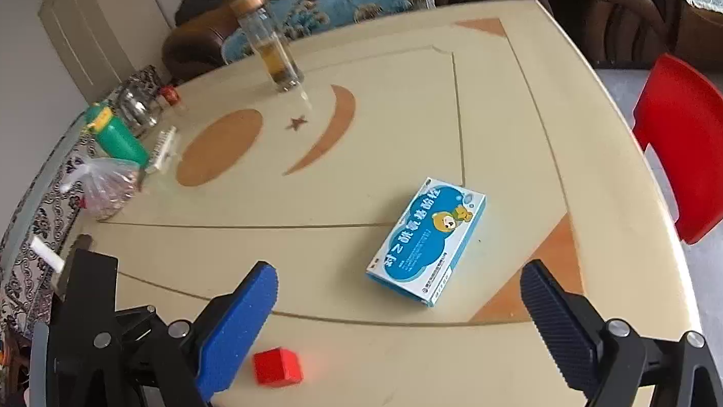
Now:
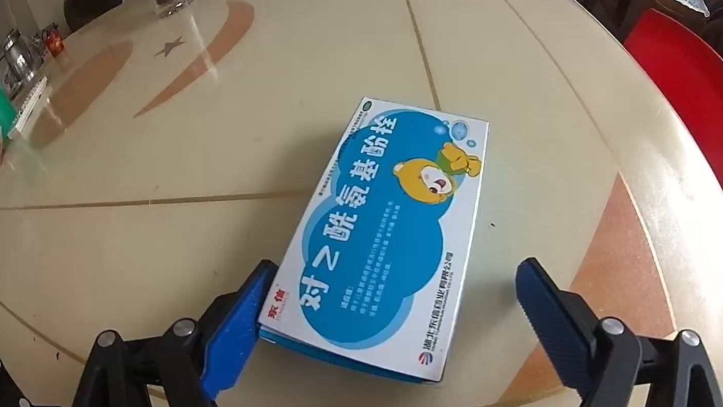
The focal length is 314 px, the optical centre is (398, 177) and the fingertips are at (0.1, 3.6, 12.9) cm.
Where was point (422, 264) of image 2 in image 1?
[433, 255]
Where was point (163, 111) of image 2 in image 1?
[305, 174]
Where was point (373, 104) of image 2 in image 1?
[431, 181]
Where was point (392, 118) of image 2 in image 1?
[438, 190]
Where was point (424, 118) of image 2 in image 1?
[453, 191]
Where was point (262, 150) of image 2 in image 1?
[372, 202]
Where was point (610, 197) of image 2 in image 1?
[555, 227]
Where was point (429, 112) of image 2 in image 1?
[457, 187]
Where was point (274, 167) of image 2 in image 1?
[379, 211]
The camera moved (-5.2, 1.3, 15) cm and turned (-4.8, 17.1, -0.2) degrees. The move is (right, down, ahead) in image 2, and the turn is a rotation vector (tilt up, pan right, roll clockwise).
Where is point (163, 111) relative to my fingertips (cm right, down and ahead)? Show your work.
Match in image 1: (305, 174)
Lens distortion: too large to triangulate
Depth by eye ≈ 17.8 cm
Right of the camera ≈ -17.1 cm
Down from the camera ≈ -4.8 cm
From the fingertips = (right, down, depth) - fingertips = (-17.1, -4.8, 17.8) - (0.1, 3.6, 12.9) = (-17.2, -8.4, 4.9) cm
Would the fingertips close on that exact spot? no
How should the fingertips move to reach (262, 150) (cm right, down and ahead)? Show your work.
Match in image 1: (372, 202)
Lens distortion: small
Corrected for the turn = (372, 202) rotated by (4.8, -17.1, 0.2) degrees = (272, 176)
Disparity in y = 176 - 150 = 26 px
Pixels from centre = 176 - 177 = -1 px
Depth = (focal length × move down - pixels from centre × move ahead) / disparity = (314 × 1.3 - (-1) × 15) / 26 = (408.2 - (-15)) / 26 = 423.2 / 26 = 16.3 cm
Right of the camera ≈ -7.6 cm
Down from the camera ≈ -1.5 cm
From the fingertips = (right, down, depth) - fingertips = (-7.6, -1.5, 16.3) - (0.1, 3.6, 12.9) = (-7.7, -5.1, 3.4) cm
Would the fingertips close on that exact spot? no
